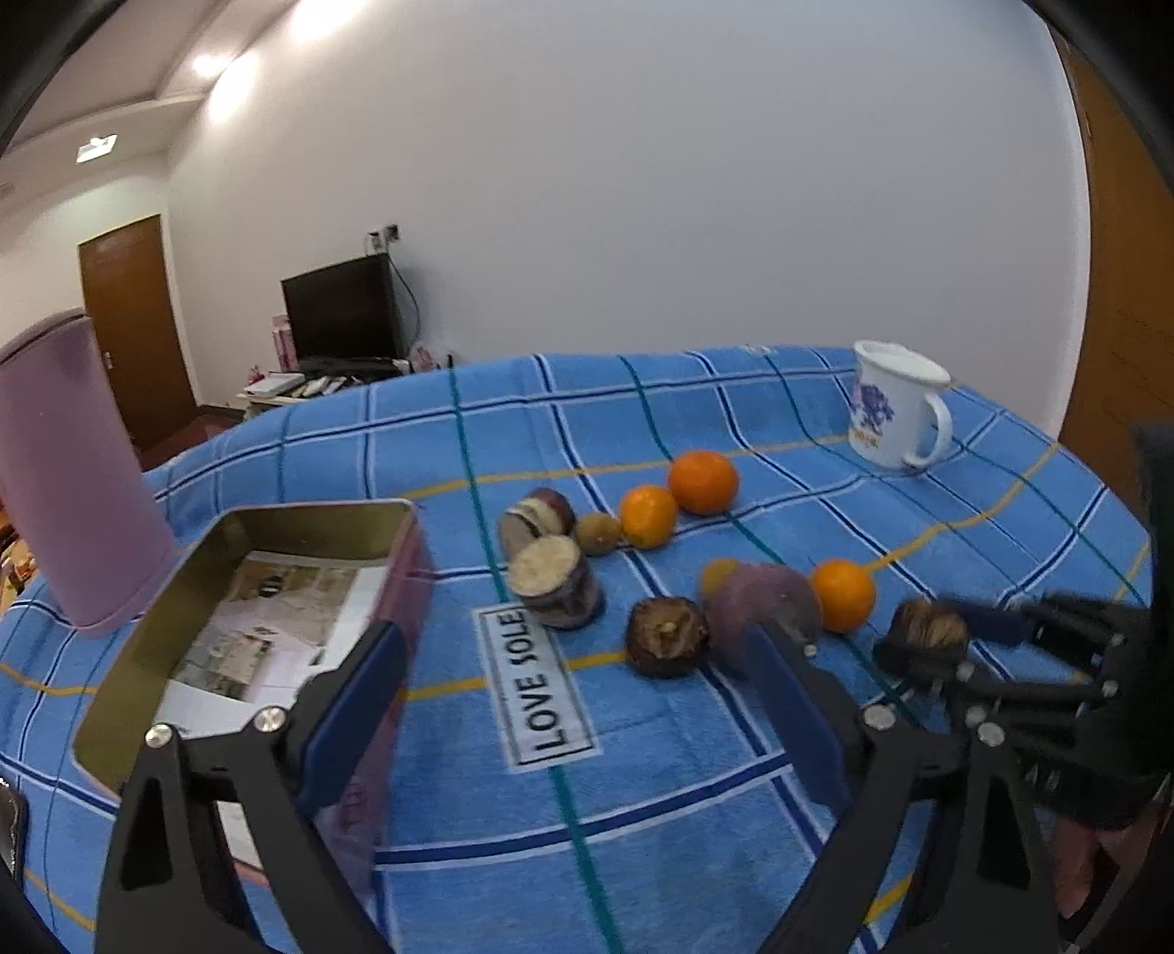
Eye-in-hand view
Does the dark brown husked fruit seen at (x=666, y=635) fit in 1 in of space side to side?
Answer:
nope
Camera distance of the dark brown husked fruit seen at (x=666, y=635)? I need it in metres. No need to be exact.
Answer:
0.18 m
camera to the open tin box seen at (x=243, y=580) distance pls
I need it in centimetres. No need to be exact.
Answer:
23 cm
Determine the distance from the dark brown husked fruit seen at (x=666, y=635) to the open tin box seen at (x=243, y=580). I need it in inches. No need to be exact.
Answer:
10 in
